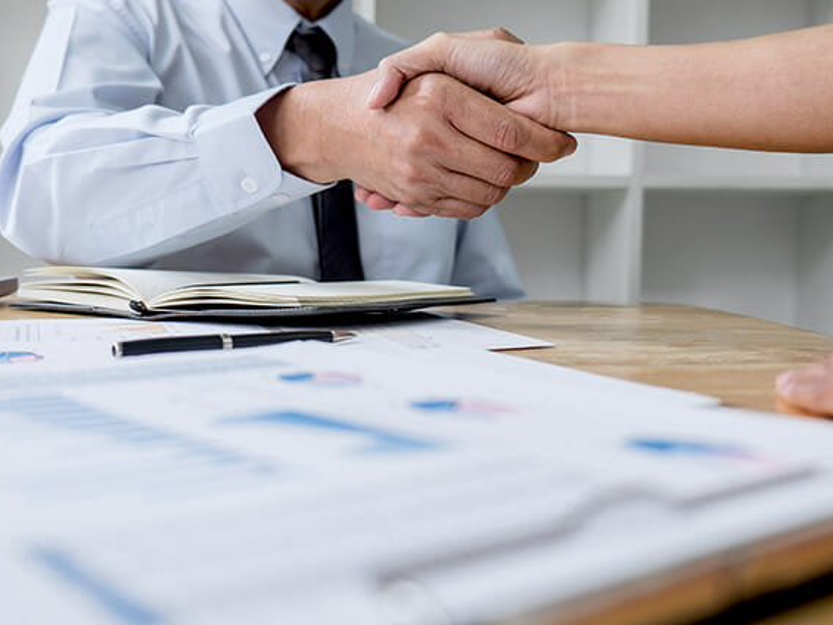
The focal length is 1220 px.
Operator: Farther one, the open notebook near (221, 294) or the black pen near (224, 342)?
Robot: The open notebook is further away.
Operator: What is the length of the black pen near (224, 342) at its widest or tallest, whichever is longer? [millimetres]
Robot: Best guess, 129 millimetres.
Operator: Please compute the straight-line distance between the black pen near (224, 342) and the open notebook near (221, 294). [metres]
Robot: 0.120 metres or so.
